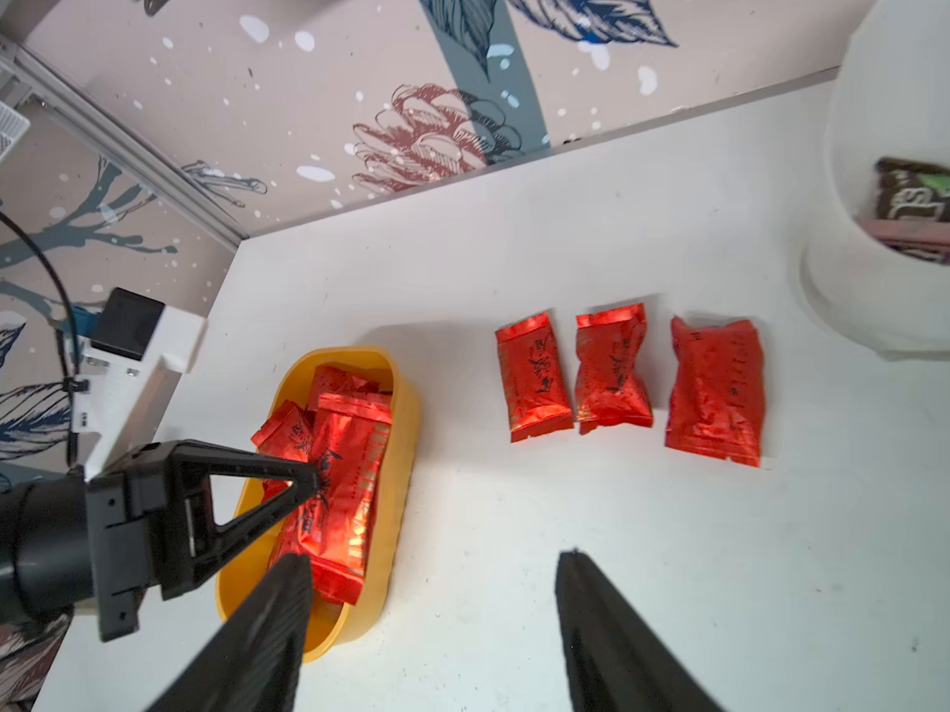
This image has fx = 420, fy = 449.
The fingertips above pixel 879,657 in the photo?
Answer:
yes
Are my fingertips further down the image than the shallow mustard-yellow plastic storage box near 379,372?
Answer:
yes
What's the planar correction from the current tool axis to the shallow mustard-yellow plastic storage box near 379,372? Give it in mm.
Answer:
52mm left / 135mm down
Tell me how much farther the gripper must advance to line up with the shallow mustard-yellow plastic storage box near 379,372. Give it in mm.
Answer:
300mm
